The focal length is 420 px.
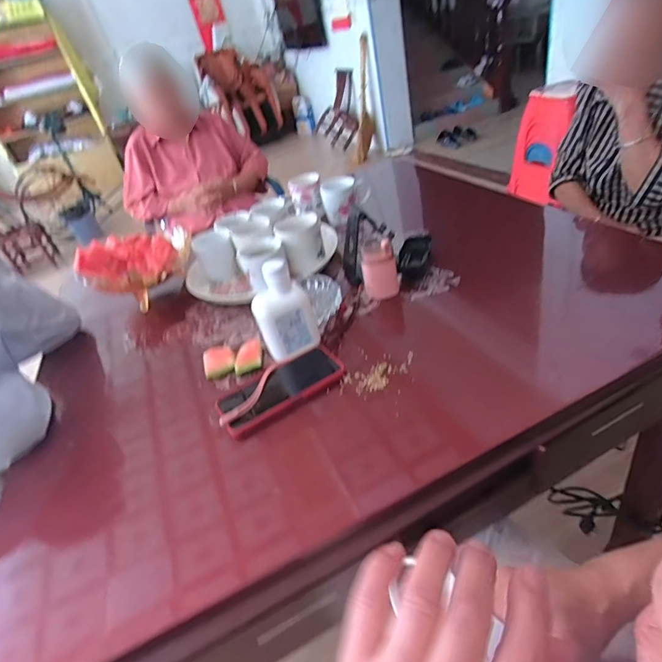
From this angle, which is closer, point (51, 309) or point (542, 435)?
point (542, 435)

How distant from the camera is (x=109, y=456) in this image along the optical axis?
849 millimetres

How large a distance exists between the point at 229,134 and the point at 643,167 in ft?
4.426

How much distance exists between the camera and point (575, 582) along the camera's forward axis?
0.302 m

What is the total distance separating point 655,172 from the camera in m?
0.843

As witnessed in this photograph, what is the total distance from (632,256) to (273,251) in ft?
2.957

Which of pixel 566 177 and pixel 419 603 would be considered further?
pixel 566 177

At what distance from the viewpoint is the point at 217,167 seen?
1.612 metres

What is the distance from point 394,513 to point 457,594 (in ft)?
0.840

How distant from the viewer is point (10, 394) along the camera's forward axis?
58.4 centimetres

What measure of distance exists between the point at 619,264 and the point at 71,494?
1338 mm

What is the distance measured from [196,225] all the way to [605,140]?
130.2cm

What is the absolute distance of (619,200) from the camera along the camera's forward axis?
0.963 m

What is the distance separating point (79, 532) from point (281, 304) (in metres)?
0.654

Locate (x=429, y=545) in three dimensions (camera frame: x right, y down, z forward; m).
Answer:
(0.048, 0.103, 0.200)

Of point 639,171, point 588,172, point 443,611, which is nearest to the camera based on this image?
point 443,611

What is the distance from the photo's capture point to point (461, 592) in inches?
7.00

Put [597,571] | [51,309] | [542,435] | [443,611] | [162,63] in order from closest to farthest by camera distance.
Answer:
1. [443,611]
2. [597,571]
3. [542,435]
4. [51,309]
5. [162,63]

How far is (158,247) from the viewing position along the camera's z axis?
0.785m

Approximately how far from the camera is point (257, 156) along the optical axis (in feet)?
5.588

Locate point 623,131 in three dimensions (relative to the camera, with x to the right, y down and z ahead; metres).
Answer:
(0.636, -0.433, 0.909)

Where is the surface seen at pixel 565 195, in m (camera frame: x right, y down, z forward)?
(0.614, -0.354, 1.096)

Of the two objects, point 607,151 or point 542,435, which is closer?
point 542,435
